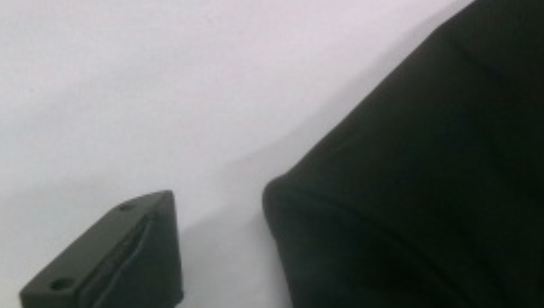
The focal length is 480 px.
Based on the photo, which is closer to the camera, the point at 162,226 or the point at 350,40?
the point at 162,226

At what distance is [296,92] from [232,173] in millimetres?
30

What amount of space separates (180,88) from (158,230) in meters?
0.052

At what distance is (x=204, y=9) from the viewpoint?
140 millimetres

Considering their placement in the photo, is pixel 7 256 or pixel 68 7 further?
pixel 68 7

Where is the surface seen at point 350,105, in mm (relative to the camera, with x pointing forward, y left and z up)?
(136, -23, 14)

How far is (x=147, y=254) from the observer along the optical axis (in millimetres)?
83

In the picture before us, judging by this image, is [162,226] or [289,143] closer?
[162,226]

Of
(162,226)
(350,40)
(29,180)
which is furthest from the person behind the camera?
(350,40)

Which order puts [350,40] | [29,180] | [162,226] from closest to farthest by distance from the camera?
[162,226]
[29,180]
[350,40]

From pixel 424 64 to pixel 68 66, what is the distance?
98 millimetres

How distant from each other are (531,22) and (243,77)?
103 millimetres

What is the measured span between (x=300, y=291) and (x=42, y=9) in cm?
9.9

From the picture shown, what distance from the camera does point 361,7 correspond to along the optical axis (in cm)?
14.9

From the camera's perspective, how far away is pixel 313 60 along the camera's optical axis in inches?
5.51

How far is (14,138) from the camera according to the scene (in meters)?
0.119

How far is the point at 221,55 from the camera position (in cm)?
13.6

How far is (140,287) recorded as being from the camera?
8.0 centimetres

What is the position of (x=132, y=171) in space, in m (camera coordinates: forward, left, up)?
(0.121, 0.034, -0.005)

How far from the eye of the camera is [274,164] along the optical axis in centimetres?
12.7

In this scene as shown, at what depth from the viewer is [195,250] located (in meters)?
0.117

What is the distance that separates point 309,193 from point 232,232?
0.024 m

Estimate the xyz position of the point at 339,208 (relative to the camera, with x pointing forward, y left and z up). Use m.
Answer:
(0.107, -0.016, -0.013)
